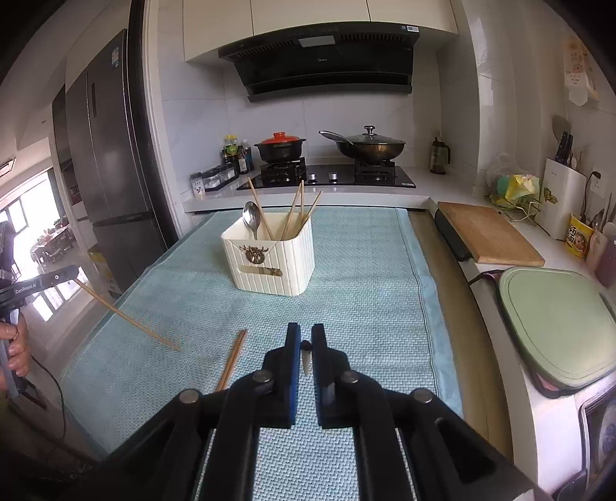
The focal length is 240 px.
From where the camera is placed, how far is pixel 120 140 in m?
0.76

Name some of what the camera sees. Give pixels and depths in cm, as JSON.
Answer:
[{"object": "hob", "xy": [327, 179], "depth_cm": 95.3}, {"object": "cream utensil holder", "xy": [271, 256], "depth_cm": 41.7}, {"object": "red-lidded pot", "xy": [280, 146], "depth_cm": 96.2}, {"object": "wooden cutting board", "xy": [489, 235], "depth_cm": 43.1}, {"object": "light blue mat", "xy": [362, 278], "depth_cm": 48.8}, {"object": "metal spoon", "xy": [252, 219], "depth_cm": 51.0}]

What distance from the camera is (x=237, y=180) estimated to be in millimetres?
1163

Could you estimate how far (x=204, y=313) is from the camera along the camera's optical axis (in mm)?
445

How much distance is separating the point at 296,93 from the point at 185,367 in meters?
1.28

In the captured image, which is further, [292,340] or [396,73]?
[396,73]

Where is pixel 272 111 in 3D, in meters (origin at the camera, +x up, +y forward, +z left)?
(0.903, 1.157, 0.190)

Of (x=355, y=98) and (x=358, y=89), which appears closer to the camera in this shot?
(x=358, y=89)

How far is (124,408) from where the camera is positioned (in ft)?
0.82

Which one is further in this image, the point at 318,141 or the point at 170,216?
the point at 318,141

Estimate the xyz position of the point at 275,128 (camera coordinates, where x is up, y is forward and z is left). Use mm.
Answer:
(812, 1216, 171)

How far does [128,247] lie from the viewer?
114.7 cm

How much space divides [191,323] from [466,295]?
22.10 inches

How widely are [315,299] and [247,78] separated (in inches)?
46.99

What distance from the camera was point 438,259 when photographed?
1.686 feet

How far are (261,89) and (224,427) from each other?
140.2cm

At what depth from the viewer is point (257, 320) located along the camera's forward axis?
0.41 metres

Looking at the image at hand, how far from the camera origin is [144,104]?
24.93 inches
